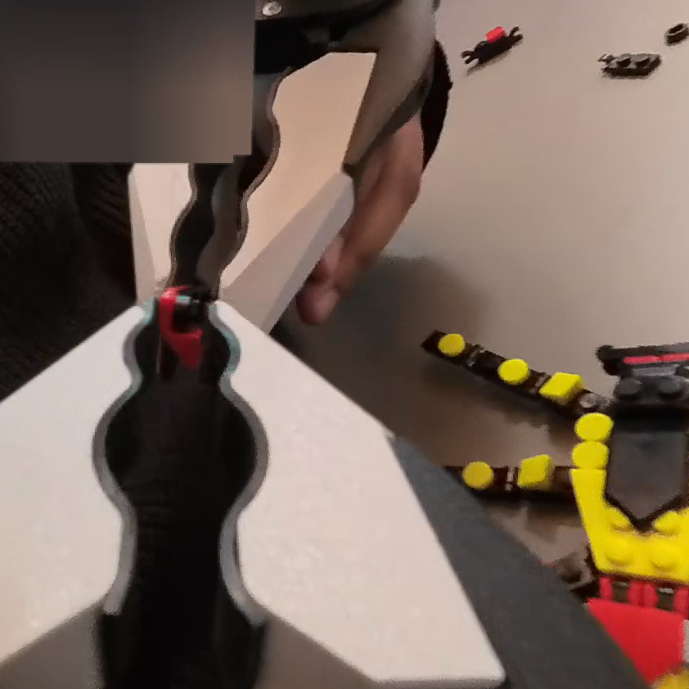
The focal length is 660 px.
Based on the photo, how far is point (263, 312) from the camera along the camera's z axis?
167 millimetres

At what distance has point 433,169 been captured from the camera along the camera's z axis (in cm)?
33.0

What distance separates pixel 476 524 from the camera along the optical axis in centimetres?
8.6

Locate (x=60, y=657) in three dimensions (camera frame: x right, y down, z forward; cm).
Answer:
(-2.9, 3.2, 6.1)

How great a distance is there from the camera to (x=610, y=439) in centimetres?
17.6

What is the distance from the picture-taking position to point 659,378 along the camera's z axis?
0.179 m

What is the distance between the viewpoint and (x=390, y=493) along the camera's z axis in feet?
0.289

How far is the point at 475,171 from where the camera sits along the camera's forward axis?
0.313 metres

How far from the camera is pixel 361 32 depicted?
0.195 m

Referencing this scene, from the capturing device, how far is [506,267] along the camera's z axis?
263 mm
